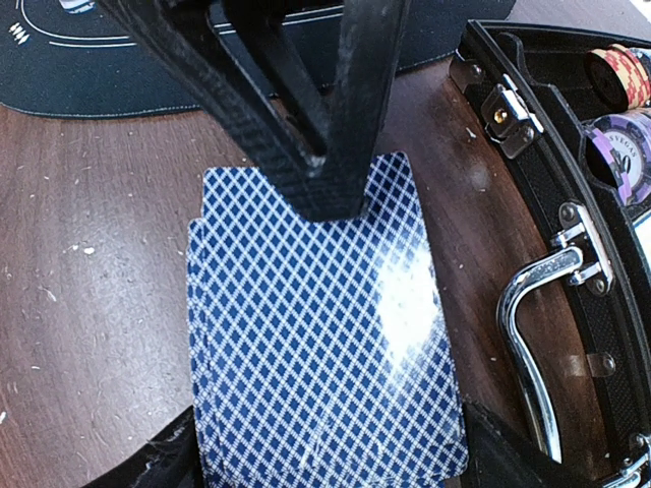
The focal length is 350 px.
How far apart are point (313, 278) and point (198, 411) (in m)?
0.045

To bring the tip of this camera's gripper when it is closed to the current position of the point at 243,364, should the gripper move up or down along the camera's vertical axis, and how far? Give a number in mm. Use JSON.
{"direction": "up", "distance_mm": 25}

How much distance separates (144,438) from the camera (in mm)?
90

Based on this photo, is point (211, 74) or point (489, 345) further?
point (489, 345)

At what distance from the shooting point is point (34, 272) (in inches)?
3.98

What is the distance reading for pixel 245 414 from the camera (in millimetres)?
75

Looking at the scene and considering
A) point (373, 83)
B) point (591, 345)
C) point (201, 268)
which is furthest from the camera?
point (591, 345)

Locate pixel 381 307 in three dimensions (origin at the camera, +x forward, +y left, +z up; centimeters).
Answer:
(8.6, -1.3, -1.7)

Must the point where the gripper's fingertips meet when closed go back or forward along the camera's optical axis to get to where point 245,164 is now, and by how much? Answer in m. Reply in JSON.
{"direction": "forward", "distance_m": 0.030}

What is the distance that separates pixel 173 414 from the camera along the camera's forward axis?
9.4 cm

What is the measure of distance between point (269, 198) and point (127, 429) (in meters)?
0.091

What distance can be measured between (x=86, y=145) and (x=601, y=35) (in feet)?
0.902

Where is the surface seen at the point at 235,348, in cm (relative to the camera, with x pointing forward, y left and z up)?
(7.9, 2.3, -2.6)

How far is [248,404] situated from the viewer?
0.075 metres

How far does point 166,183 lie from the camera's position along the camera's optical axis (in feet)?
0.384

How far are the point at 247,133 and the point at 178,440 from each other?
0.078 metres

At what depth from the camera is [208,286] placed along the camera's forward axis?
0.275 ft

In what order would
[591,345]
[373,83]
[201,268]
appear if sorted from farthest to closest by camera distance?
1. [591,345]
2. [201,268]
3. [373,83]

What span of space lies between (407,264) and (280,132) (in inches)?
1.84

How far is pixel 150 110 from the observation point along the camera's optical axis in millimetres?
124

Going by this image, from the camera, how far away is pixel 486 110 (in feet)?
0.401

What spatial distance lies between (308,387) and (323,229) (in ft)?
0.134

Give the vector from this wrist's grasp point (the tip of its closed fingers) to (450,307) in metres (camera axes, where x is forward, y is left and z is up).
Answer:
(0.021, -0.040, 0.032)

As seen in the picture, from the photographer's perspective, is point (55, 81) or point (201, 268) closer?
point (201, 268)

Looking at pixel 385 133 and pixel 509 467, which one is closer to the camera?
pixel 509 467

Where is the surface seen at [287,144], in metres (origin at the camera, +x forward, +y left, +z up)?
(0.076, 0.010, 0.022)

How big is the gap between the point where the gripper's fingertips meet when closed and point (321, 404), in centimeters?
2.2
